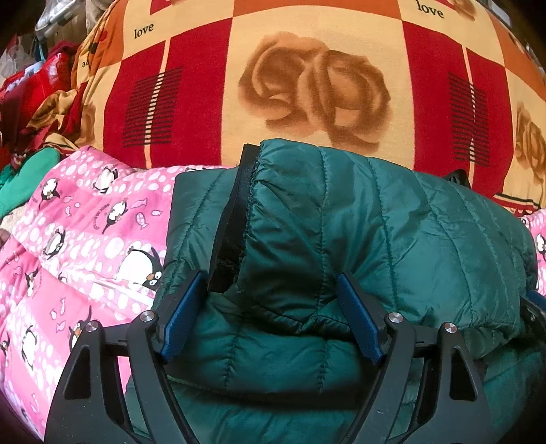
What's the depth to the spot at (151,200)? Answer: 21.7 centimeters
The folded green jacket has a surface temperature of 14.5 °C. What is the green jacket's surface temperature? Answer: 14.5 °C
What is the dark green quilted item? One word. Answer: Jacket
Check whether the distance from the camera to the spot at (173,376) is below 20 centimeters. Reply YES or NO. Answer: YES
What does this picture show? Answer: A folded dark green puffer jacket sits in front of a pink penguin-print fabric and a red and orange rose-print fabric, with black and blue gripper fingers at the bottom.
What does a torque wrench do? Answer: It tightens a bolt or nut to a set torque.
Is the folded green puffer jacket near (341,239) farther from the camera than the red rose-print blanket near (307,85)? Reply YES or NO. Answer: NO
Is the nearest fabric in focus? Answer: Yes, the fabric in front looks sharp and clear.
